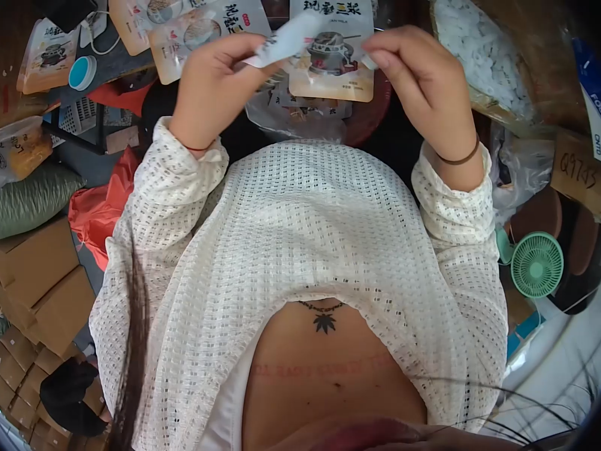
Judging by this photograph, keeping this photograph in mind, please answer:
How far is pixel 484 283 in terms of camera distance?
8.51 inches

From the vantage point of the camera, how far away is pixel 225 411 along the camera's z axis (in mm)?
124

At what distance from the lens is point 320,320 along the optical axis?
20.3 cm

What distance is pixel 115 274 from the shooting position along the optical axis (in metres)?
0.204

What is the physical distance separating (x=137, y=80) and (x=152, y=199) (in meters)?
0.568

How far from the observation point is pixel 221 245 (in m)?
0.236

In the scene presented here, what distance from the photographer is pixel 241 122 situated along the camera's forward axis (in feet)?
1.371

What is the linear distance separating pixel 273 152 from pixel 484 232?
334mm

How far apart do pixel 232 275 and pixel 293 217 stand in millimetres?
93

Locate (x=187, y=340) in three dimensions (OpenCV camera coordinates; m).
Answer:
(-0.088, 0.092, 0.153)

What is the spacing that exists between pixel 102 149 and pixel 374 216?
3.922ft

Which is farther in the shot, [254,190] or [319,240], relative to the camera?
[254,190]

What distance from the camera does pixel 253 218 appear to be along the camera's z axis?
27.6 cm

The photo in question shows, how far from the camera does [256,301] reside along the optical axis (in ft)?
0.628

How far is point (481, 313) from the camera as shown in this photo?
0.189m

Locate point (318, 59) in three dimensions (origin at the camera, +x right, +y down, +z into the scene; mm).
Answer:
(24, -188, 216)

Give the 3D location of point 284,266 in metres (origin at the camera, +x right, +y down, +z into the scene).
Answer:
(-0.015, 0.039, 0.216)

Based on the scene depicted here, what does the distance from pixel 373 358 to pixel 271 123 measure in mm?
443

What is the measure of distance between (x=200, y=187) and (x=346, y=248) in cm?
17.0
